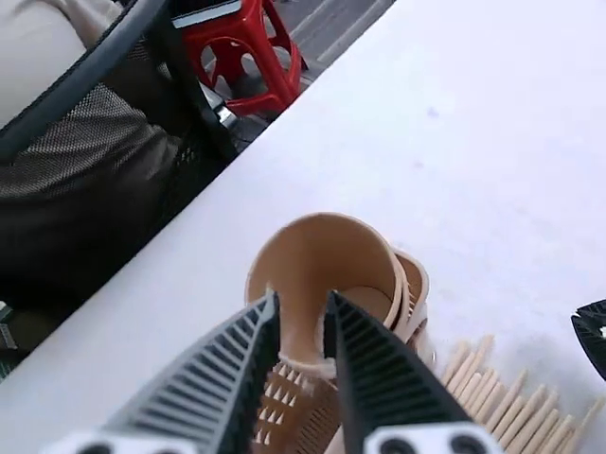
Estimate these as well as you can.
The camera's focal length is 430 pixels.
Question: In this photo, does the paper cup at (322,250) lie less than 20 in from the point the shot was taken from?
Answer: yes

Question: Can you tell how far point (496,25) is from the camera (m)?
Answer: Estimated at 0.473 m.

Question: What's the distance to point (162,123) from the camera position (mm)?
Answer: I'd say 674 mm.

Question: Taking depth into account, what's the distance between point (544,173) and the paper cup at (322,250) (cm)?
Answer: The distance is about 24.7 cm.

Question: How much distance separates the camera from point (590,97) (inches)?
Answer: 15.5 in, roughly.

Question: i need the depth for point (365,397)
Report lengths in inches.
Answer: 3.6 in or so.

